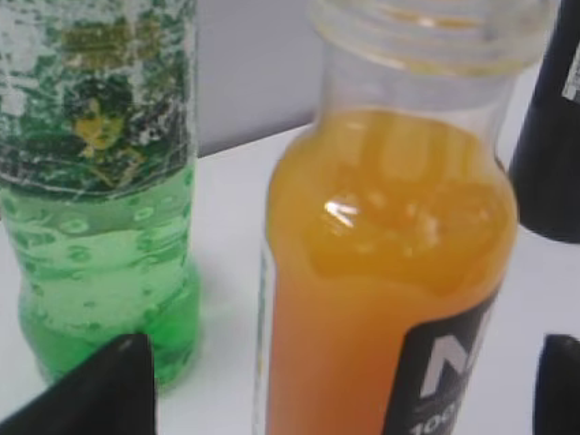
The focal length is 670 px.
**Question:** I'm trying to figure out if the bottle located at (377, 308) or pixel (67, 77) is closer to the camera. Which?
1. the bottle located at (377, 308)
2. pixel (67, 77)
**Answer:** 1

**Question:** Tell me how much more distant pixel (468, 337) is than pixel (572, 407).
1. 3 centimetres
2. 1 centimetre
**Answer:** 1

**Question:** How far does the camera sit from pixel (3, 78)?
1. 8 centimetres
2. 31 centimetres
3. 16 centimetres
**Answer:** 3

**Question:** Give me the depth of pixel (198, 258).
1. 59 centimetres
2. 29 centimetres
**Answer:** 2

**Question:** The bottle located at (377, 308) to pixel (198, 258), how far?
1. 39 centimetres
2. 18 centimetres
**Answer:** 2

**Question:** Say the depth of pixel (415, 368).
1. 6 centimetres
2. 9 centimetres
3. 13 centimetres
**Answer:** 3

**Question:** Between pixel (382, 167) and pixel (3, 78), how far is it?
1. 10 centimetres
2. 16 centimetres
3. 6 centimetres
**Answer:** 1

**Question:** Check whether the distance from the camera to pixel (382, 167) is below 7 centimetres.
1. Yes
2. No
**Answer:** 2

